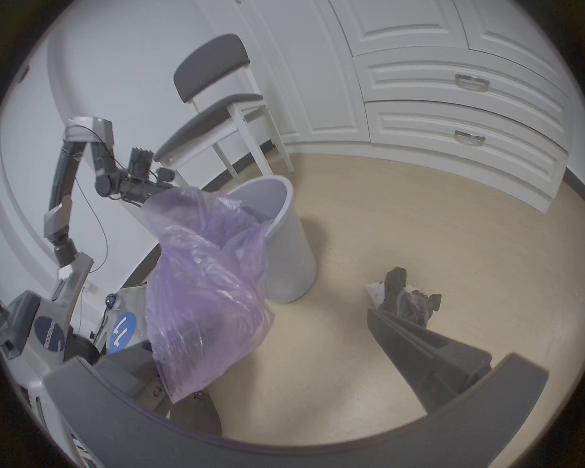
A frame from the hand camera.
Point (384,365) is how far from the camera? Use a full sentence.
Point (384,365) sits 8.5 inches from the camera.
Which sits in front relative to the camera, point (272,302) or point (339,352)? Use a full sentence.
Looking at point (272,302) and point (339,352), what sits nearer the lens is point (339,352).
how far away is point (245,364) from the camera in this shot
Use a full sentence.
In camera coordinates, point (245,364) has a depth of 12.0 inches.
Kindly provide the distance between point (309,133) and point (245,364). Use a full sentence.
Taking depth into account, point (309,133) and point (245,364) are 41.6 inches apart.
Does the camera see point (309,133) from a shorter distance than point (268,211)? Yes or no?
No.
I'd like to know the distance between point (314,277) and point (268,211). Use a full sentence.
The estimated distance from point (268,211) to point (314,277) is 8.0 inches.
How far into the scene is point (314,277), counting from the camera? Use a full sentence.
Point (314,277) sits 15.4 inches from the camera.
